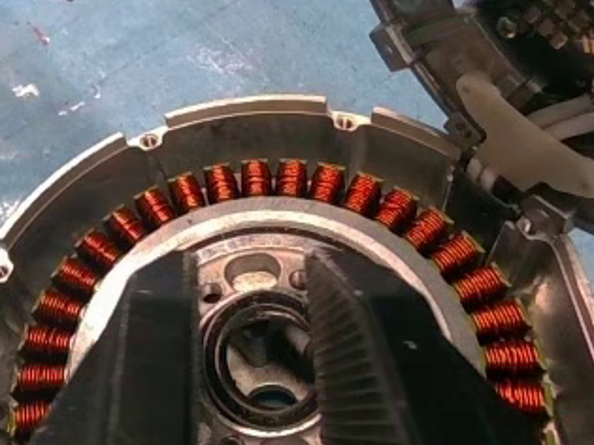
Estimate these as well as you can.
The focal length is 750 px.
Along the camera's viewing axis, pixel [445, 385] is 7 cm out.
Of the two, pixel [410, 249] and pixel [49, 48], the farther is pixel [49, 48].
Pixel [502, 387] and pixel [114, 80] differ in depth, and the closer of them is pixel [502, 387].
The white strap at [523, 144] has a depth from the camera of 11 cm.
